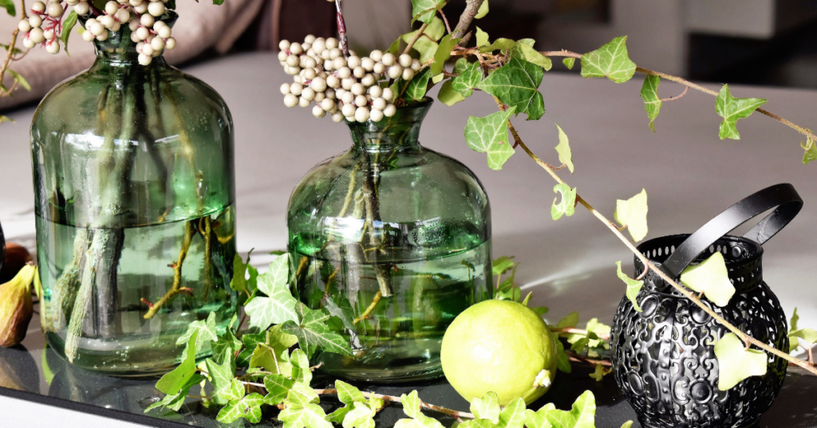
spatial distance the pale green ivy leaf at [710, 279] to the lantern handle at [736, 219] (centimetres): 3.3
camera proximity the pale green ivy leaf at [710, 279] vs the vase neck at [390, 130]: pale green ivy leaf
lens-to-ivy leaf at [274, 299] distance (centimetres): 73.7
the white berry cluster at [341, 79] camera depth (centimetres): 68.3
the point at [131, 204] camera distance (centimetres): 73.5
